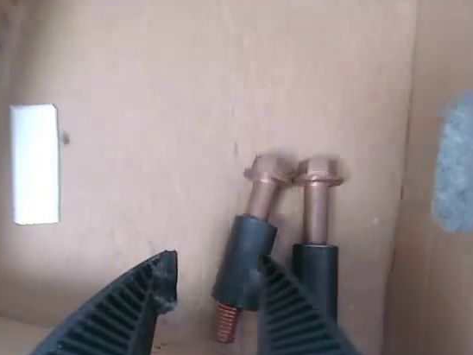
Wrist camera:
Q: To spot the cardboard box located at (142, 70) near the end of an edge-to-edge sweep of the photo, should the sweep begin at the right or left edge?
A: right
Q: If one sentence says the cardboard box located at (142, 70) is not left of centre and another says the cardboard box located at (142, 70) is not right of centre, which sentence is correct, the second or the first?
A: the second
